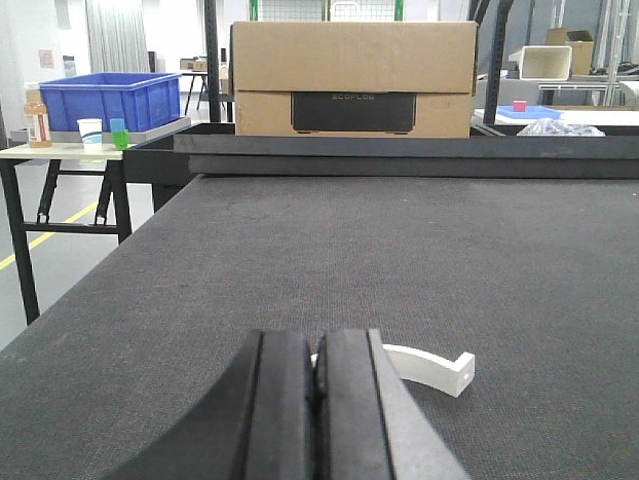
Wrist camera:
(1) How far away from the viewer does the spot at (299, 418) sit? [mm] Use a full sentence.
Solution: Relative to the camera, the spot at (299, 418) sits at a depth of 82 millimeters.
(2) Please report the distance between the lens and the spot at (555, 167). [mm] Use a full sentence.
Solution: The spot at (555, 167) has a depth from the camera of 965 millimeters.
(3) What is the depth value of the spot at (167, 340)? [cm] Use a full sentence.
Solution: The range from the camera to the spot at (167, 340) is 43.3 centimeters.
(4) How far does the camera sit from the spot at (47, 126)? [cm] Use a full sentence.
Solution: From the viewpoint of this photo, the spot at (47, 126) is 142.4 centimeters away.
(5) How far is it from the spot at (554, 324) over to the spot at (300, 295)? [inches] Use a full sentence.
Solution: The vector from the spot at (554, 324) to the spot at (300, 295) has a length of 9.2 inches.
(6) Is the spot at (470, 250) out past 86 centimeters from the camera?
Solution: nope
